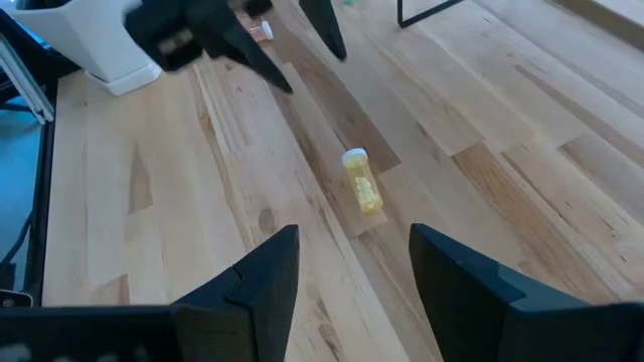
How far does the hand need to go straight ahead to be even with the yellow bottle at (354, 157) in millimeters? 225 millimeters
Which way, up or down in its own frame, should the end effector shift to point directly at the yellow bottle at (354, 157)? down
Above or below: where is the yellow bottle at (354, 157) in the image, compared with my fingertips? above
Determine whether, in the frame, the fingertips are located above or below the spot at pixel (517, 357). above
